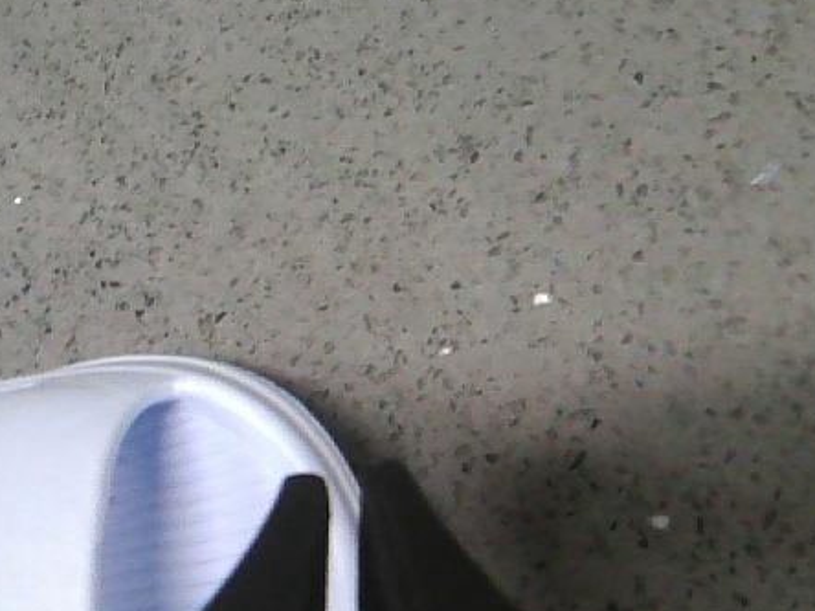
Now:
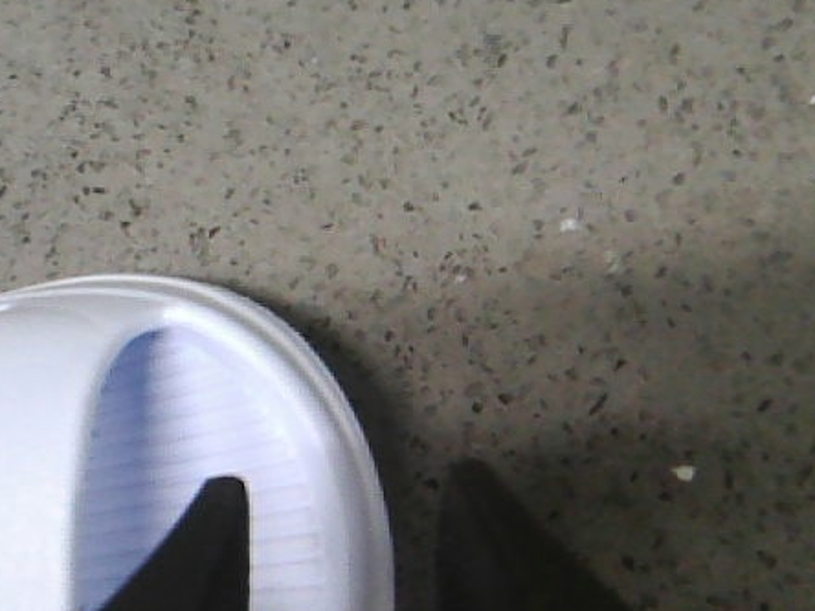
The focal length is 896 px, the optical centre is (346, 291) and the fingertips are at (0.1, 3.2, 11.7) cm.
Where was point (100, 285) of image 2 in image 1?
[116, 364]
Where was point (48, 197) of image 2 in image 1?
[68, 291]
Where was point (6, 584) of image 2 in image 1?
out of view
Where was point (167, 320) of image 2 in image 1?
[179, 391]
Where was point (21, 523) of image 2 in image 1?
[45, 581]
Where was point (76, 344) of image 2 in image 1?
[95, 413]
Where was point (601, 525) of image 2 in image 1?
[586, 573]
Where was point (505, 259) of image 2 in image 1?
[486, 332]
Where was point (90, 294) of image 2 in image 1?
[108, 371]
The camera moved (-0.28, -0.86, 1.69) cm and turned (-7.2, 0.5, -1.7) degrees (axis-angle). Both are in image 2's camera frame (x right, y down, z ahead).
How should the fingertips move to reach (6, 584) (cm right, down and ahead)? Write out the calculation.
Match in image 1: out of view, so can't triangulate
Estimated depth: about 14.7 cm
Right of the camera = (x - centre x) * depth / focal length = (6 - 346) * 14.7 / 896 = -5.6 cm
Down from the camera = (y - centre y) * depth / focal length = (584 - 291) * 14.7 / 896 = 4.8 cm
From the fingertips = (right, down, depth) - fingertips = (-5.6, 4.8, 14.7) - (0.1, 3.2, 11.7) = (-5.7, 1.6, 3.0) cm
Between the fingers? no
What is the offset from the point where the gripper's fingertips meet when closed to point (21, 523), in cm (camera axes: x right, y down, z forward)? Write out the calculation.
Match in image 1: (45, 581)
Lens distortion: small
Without the rotation = (45, 581) rotated by (7.2, -0.5, 1.7) degrees = (39, 453)
Shift in y = 453 - 523 = -70 px
Pixels from centre = 453 - 291 = 162 px
Depth = (focal length * move down - pixels from centre * move ahead) / shift = (896 * (-0.86) - 162 * 1.69) / (-70) = (-770.56 - 273.78) / (-70) = -1044.34 / (-70) = 14.9 cm
Right of the camera = (x - centre x) * depth / focal length = (21 - 346) * 14.9 / 896 = -5.4 cm
Down from the camera = (y - centre y) * depth / focal length = (523 - 291) * 14.9 / 896 = 3.9 cm
From the fingertips = (right, down, depth) - fingertips = (-5.4, 3.9, 14.9) - (0.1, 3.2, 11.7) = (-5.5, 0.7, 3.2) cm
Between the fingers? no
